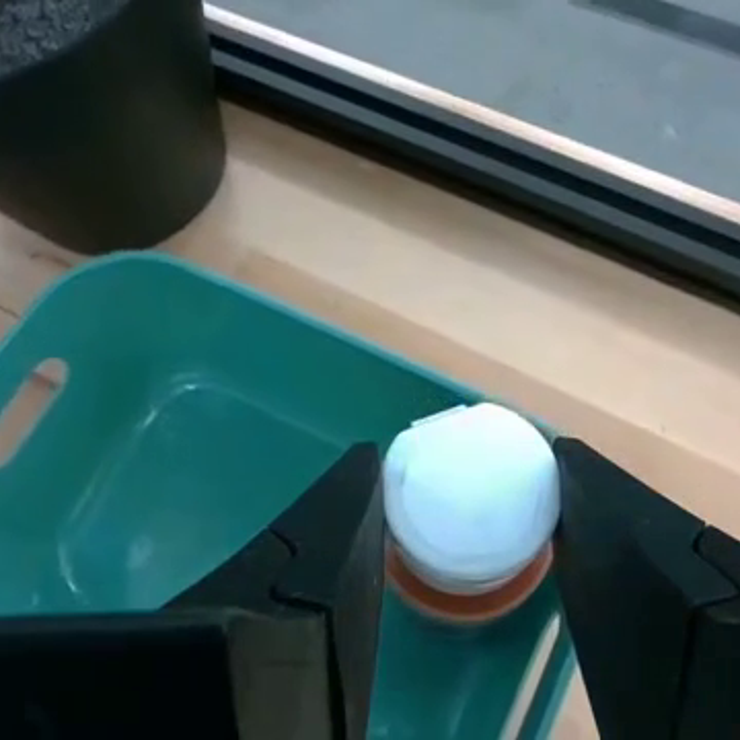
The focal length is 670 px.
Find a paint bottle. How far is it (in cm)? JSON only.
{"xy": [473, 500], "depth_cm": 9.5}
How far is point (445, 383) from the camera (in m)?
0.161
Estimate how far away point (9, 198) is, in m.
0.201
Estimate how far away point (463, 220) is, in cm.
24.7
